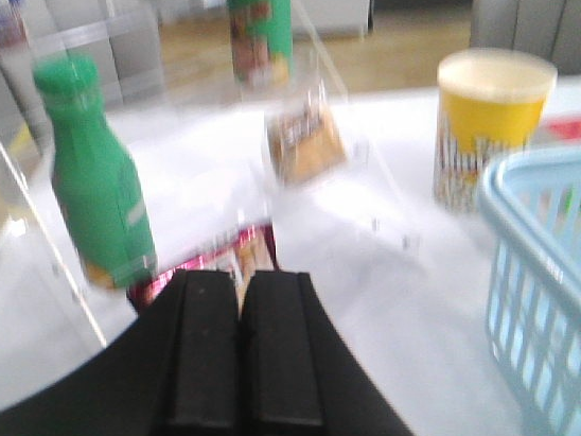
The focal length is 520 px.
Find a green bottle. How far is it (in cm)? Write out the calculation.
Position in the image: (97, 186)
Opposite edges: (54, 59), (129, 284)
Apparent size = √((129 − 54)² + (284 − 59)²) = 237 px
Physical size ≈ 19.1 cm
Distance = focal length × physical size ÷ apparent size = 520 × 19.1 ÷ 237 = 41.9 cm
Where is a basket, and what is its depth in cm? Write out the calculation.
Position in the image: (530, 191)
Opposite edges: (529, 152), (529, 412)
Apparent size = 412 − 152 = 260 px
Physical size ≈ 21.3 cm
Distance = focal length × physical size ÷ apparent size = 520 × 21.3 ÷ 260 = 42.6 cm
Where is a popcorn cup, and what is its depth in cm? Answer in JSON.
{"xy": [478, 97], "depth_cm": 54.7}
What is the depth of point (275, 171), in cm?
54.9
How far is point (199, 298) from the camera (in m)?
0.103
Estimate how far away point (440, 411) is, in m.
0.452
